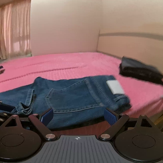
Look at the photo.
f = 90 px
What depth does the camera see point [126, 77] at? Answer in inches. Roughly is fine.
Point [126, 77] sits about 19 in away.
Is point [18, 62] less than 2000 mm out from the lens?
yep
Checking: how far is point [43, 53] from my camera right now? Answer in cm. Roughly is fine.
Maybe 144 cm.
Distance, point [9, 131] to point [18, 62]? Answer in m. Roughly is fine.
Just about 1.21 m.
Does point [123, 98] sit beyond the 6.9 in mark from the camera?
yep
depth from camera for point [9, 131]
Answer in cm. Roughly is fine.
Roughly 5 cm.
